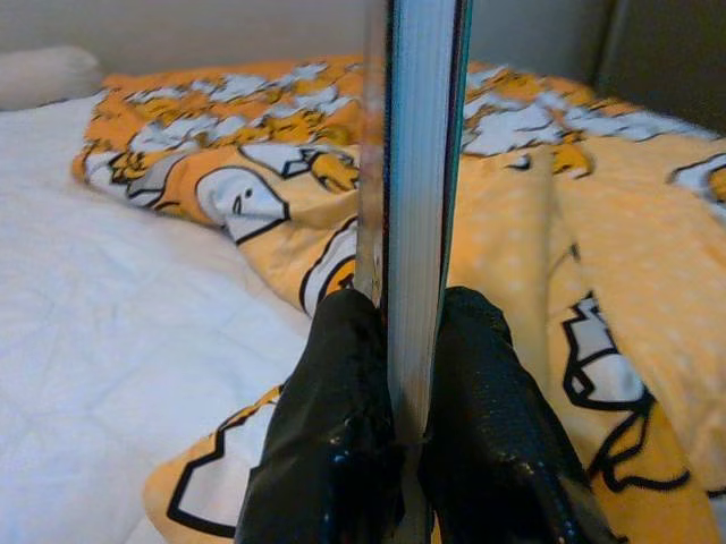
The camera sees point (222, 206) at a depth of 44 cm.
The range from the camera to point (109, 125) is 85 cm.
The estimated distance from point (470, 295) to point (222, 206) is 40 cm.
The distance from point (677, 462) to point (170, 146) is 74 cm.
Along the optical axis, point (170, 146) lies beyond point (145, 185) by 18 cm.
